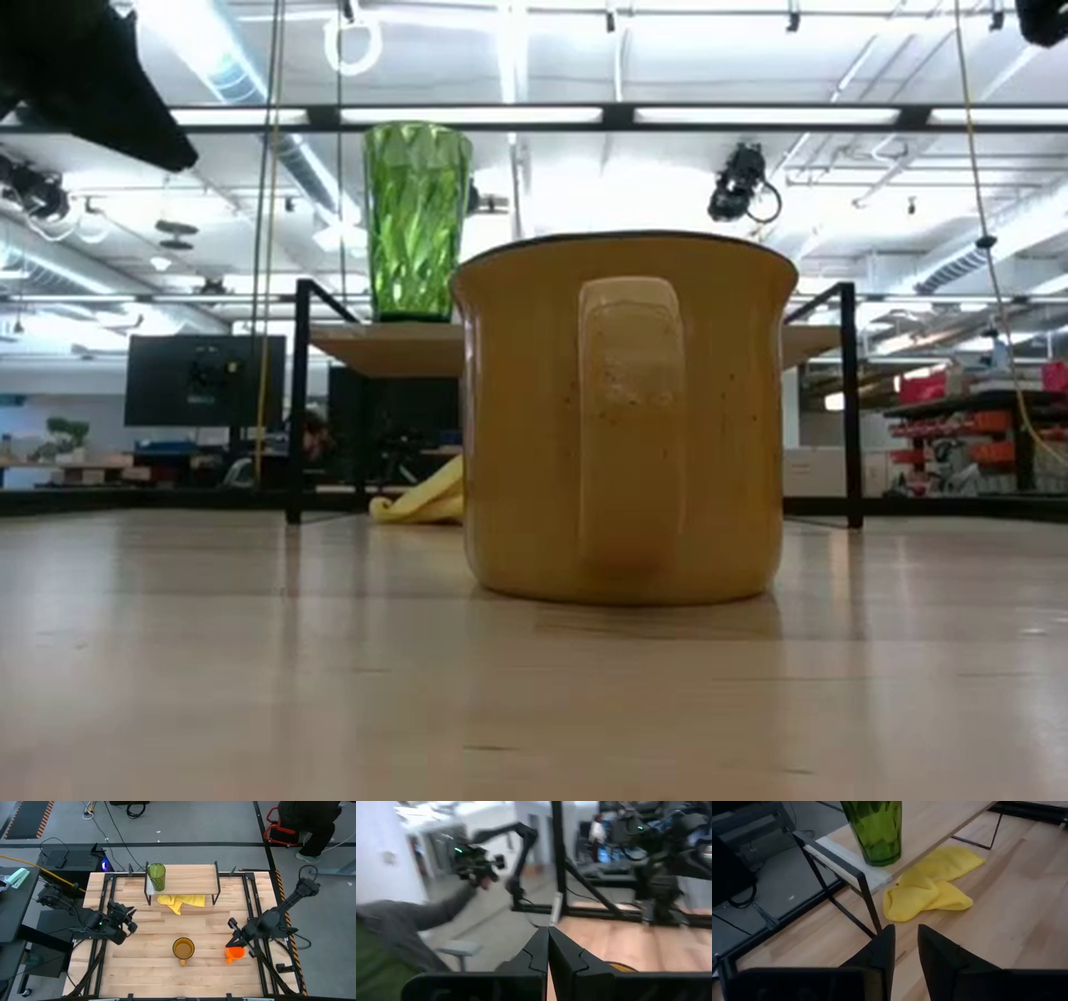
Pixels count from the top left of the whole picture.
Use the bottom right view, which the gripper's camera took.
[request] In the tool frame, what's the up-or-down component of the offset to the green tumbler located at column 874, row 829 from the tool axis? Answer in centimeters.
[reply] up by 6.5
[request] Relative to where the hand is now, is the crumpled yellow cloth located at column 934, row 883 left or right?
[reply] right
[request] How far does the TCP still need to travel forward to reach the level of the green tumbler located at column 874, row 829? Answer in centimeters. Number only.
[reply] 15.1
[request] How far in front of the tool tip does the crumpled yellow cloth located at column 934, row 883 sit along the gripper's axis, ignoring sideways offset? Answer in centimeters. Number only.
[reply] 26.0
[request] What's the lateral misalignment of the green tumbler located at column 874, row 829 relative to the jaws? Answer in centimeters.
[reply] left by 3.2
